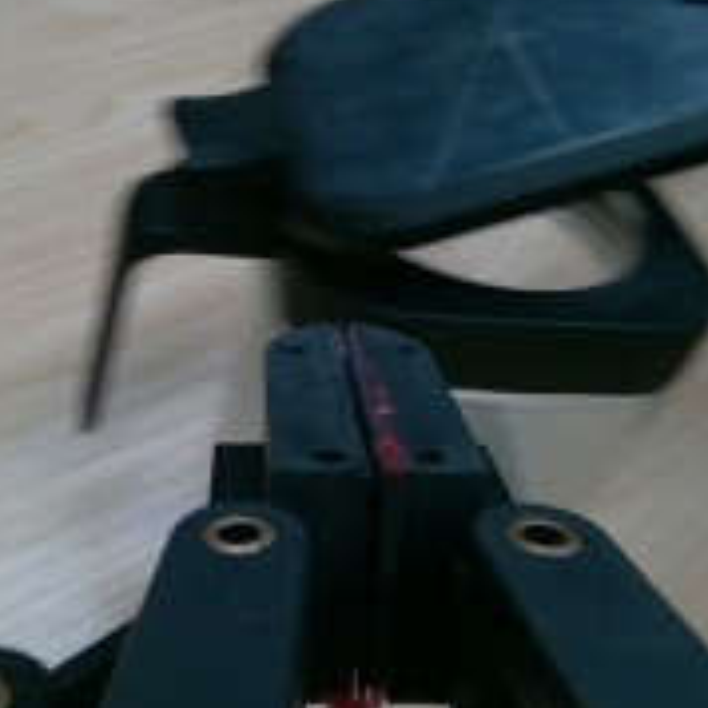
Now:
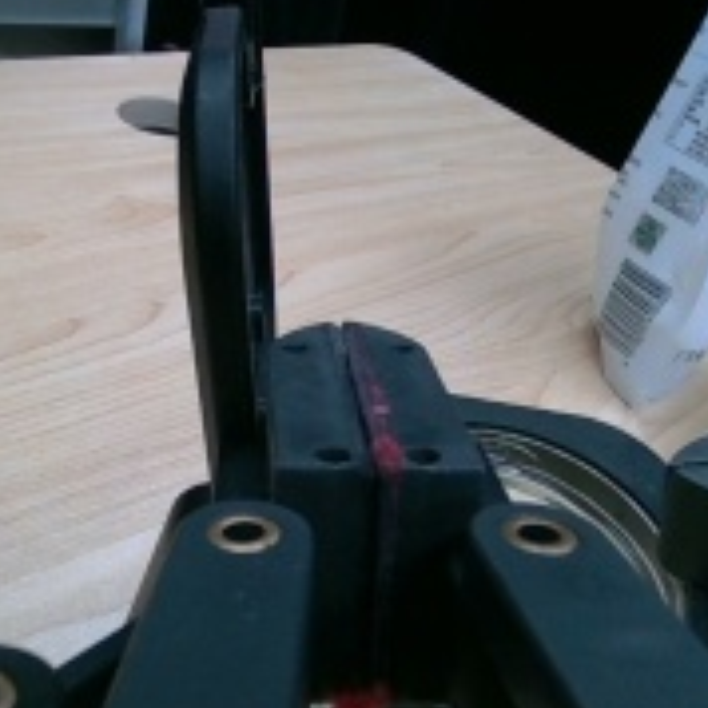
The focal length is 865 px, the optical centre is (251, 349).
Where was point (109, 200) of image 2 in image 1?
[48, 15]
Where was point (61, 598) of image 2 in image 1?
[32, 359]
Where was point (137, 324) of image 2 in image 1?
[88, 122]
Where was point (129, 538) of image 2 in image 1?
[95, 306]
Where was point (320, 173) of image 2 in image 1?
out of view
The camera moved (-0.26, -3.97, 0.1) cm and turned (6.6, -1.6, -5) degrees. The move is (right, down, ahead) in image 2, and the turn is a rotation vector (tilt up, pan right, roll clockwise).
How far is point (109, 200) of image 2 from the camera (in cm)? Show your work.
Same point in image 1: (48, 15)
Lens distortion: small
Without the rotation = (48, 15) rotated by (-6.6, 1.6, 5) degrees = (105, 112)
Disparity in y = 112 − 200 = -88 px
Pixels from centre = 112 − 349 = -237 px
Depth = (focal length × move down − pixels from centre × move ahead) ÷ disparity = (865 × (-3.97) − (-237) × 0.1) ÷ (-88) = (-3434.05 − (-23.7)) ÷ (-88) = -3410.35 ÷ (-88) = 38.8 cm
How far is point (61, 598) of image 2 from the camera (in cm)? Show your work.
Same point in image 1: (32, 359)
Lens distortion: small
Without the rotation = (32, 359) rotated by (-6.6, 1.6, 5) degrees = (52, 441)
Disparity in y = 441 − 598 = -157 px
Pixels from centre = 441 − 349 = 92 px
Depth = (focal length × move down − pixels from centre × move ahead) ÷ disparity = (865 × (-3.97) − 92 × 0.1) ÷ (-157) = (-3434.05 − 9.2) ÷ (-157) = -3443.25 ÷ (-157) = 21.9 cm
